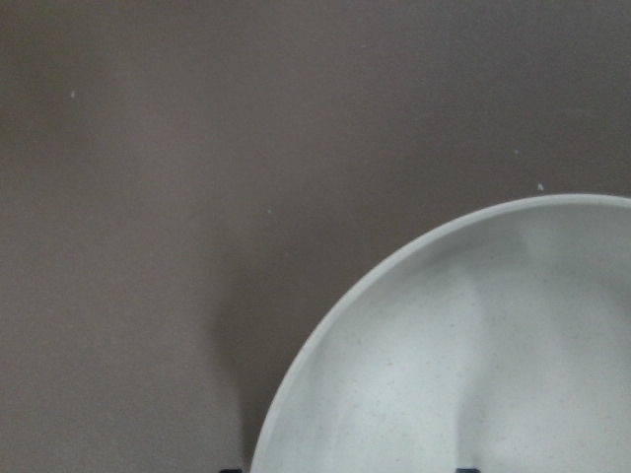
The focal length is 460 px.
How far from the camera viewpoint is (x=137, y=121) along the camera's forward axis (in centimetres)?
15.4

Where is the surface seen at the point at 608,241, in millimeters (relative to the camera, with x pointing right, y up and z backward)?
(97, -1, -151)

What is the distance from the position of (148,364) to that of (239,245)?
0.166 feet

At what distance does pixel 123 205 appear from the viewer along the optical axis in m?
0.155

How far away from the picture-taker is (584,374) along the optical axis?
0.165m

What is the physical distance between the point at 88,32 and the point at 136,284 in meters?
0.086

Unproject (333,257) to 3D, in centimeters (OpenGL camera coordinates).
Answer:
(0.6, -0.6, -16.1)

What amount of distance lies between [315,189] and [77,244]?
0.270ft

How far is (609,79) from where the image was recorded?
16.8 centimetres

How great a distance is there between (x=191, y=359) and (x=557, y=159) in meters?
0.149

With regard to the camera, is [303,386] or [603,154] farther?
[603,154]

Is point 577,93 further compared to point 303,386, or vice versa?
point 577,93

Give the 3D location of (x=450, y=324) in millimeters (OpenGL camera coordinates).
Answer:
(47, -30, -160)

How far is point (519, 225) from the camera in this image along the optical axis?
14.6 cm

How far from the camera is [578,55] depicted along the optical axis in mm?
167

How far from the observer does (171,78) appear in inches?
6.10

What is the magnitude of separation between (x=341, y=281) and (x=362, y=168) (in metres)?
0.040

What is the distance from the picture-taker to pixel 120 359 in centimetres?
15.5

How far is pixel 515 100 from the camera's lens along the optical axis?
165 mm

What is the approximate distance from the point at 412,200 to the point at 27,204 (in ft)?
0.429
